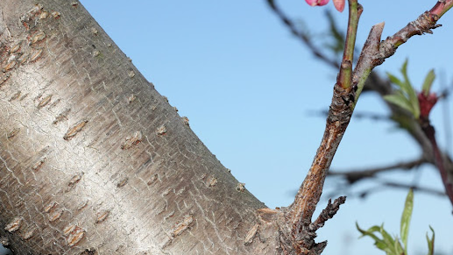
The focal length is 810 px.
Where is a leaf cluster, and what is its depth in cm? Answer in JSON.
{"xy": [400, 246], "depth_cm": 42.3}
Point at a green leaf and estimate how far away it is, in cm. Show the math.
Pixel: (406, 218)
Opposite edges: (405, 252), (411, 188)
Size in the image = √((411 - 405)² + (252 - 188)²) = 64 px
Real size ≈ 3.4 cm
Depth = focal length · real size / size in the image = 810 · 3.4 / 64 = 43.0 cm
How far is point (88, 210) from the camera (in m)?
0.329
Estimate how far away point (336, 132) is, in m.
0.310
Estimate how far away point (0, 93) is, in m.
0.337
